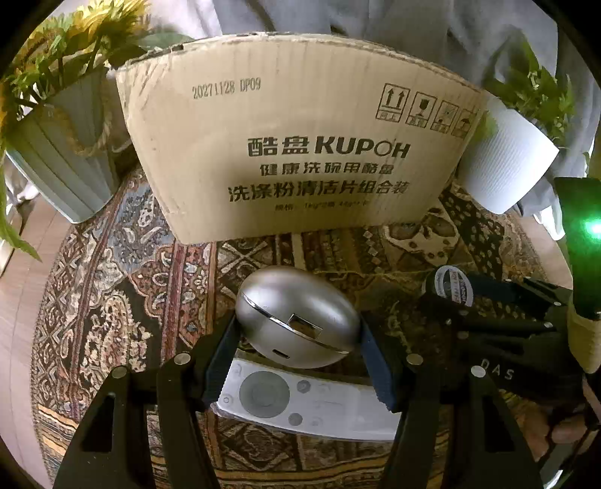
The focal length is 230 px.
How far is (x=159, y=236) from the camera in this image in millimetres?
186

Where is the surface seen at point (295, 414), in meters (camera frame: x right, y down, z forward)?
(-0.002, 0.092, 0.112)

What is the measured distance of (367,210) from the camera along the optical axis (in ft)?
0.59

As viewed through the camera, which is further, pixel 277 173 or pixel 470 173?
pixel 470 173

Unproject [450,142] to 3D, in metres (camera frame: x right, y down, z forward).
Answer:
(0.108, -0.080, 0.123)

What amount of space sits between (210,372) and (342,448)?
0.352 feet

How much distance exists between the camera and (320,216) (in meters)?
0.18

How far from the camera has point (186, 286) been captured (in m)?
0.16

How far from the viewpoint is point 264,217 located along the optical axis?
0.550 feet

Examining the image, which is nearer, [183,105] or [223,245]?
[183,105]

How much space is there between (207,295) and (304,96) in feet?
0.47

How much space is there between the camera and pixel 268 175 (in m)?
0.13

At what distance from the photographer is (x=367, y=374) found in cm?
13.6

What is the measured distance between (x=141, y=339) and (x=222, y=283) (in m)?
0.08

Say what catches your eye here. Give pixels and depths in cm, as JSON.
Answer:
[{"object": "small square latch", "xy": [296, 327], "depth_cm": 9.3}]

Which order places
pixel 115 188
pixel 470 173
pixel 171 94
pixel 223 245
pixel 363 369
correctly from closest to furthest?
pixel 171 94, pixel 363 369, pixel 223 245, pixel 115 188, pixel 470 173

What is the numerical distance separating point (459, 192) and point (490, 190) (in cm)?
5.1

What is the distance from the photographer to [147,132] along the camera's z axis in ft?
0.29
